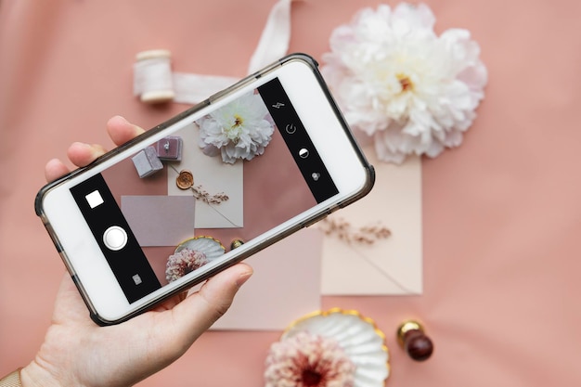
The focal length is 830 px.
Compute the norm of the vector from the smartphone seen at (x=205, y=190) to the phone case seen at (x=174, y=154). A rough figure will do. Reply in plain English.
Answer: The estimated distance from the phone case seen at (x=174, y=154) to the smartphone seen at (x=205, y=190) is 22 millimeters.
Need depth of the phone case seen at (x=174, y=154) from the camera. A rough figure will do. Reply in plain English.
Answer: In camera coordinates, the phone case seen at (x=174, y=154) has a depth of 373 millimeters.
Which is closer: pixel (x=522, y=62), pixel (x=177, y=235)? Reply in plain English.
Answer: Of pixel (x=522, y=62) and pixel (x=177, y=235), nearest the camera position is pixel (x=177, y=235).
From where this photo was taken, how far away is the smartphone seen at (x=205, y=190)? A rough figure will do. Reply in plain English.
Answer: Along the camera's viewing axis, the smartphone seen at (x=205, y=190) is 370 millimeters out.
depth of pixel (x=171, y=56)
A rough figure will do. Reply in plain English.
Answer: Relative to the camera, pixel (x=171, y=56) sits at a depth of 462 millimeters.
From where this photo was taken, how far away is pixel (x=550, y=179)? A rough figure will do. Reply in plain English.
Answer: The camera is separated from pixel (x=550, y=179) by 474 millimeters.
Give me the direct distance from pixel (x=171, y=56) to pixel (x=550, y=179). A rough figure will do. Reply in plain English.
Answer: The distance separating pixel (x=171, y=56) and pixel (x=550, y=179) is roughly 227 millimeters.
